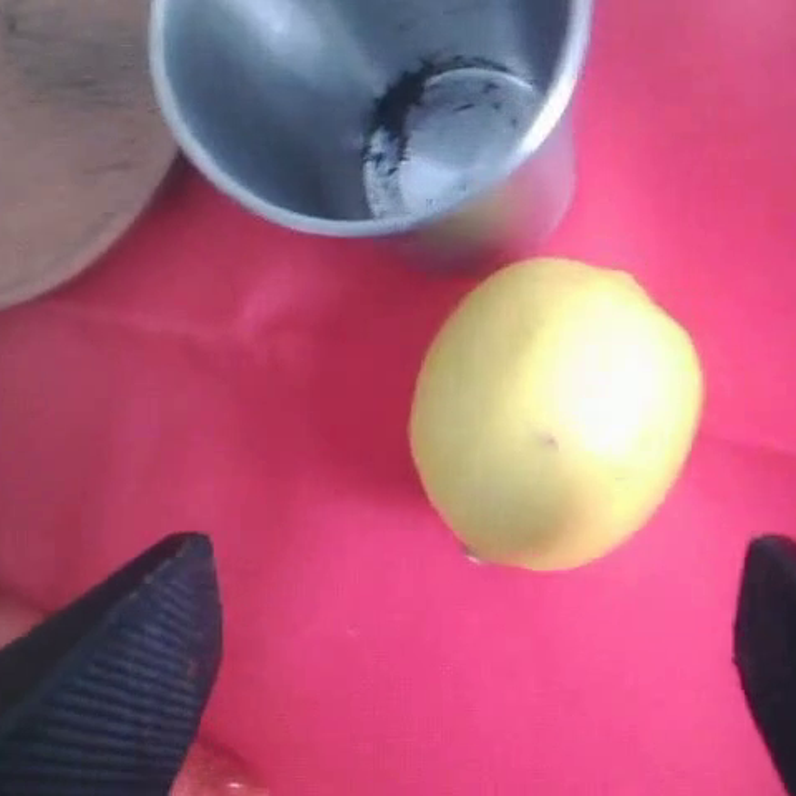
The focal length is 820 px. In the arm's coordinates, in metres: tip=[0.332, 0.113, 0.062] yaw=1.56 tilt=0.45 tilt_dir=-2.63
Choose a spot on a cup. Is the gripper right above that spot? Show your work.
Cup: at (382, 100)
Where the gripper would land: (524, 549)
Gap right in the picture: about -0.048 m
Gap up in the picture: about 0.106 m
Picture right, in the arm's axes = (cos(yaw), sin(yaw)) = (cos(1.56), sin(1.56)) = (0.011, 1.000)
Picture up, in the arm's axes = (-sin(yaw), cos(yaw)) = (-1.000, 0.011)
Move = gap right * picture right + gap up * picture up = -0.048 * (0.011, 1.000) + 0.106 * (-1.000, 0.011) = (-0.107, -0.047) m
Goal = tip + move = (0.332, 0.113) + (-0.107, -0.047) = (0.225, 0.066) m
Distance to move = sqrt((-0.107)^2 + (-0.047)^2) = 0.117 m
Lined up (within 0.02 m)? 0.117 >= 0.02, so no
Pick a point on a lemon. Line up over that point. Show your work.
Lemon: at (554, 407)
Where the gripper would land: (524, 549)
Gap right in the picture: about 0.006 m
Gap up in the picture: about 0.027 m
Picture right, in the arm's axes = (cos(yaw), sin(yaw)) = (cos(1.56), sin(1.56)) = (0.011, 1.000)
Picture up, in the arm's axes = (-sin(yaw), cos(yaw)) = (-1.000, 0.011)
Move = gap right * picture right + gap up * picture up = 0.006 * (0.011, 1.000) + 0.027 * (-1.000, 0.011) = (-0.027, 0.006) m
Goal = tip + move = (0.332, 0.113) + (-0.027, 0.006) = (0.305, 0.119) m
Distance to move = sqrt((-0.027)^2 + 0.006^2) = 0.028 m
Already lined up (within 0.02 m)? 0.028 >= 0.02, so no
